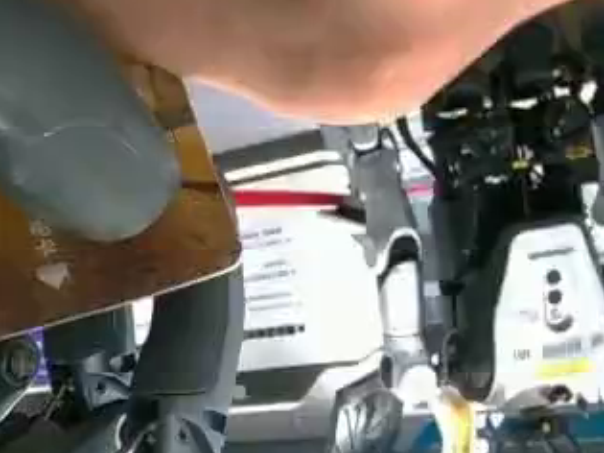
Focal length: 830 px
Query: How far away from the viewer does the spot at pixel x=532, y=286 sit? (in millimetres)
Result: ~1814 mm
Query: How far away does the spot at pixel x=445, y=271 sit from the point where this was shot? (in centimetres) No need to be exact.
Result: ~191 cm
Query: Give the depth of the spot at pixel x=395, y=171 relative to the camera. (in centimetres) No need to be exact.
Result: ~186 cm
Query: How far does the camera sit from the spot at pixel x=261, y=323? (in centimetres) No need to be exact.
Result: ~694 cm
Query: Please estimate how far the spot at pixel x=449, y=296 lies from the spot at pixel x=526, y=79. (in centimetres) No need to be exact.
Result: ~50 cm
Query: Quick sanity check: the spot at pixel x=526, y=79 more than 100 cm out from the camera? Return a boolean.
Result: true
